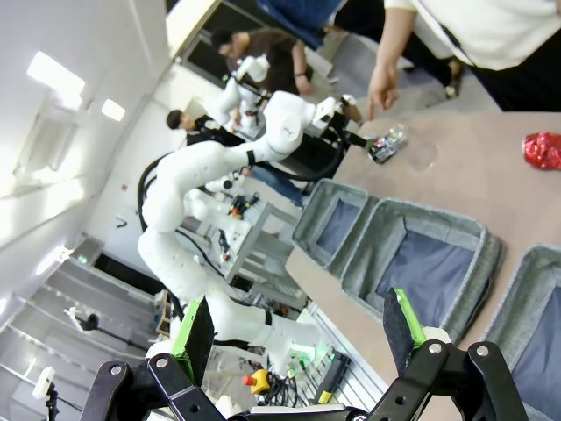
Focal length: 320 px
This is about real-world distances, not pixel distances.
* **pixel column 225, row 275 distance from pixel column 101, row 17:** 2.61 m
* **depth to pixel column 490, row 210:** 0.50 m
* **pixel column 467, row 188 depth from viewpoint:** 0.57 m
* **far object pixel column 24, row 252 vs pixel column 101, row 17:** Pixel column 24, row 252
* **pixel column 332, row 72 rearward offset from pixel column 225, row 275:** 2.52 m
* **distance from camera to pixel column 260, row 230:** 2.11 m
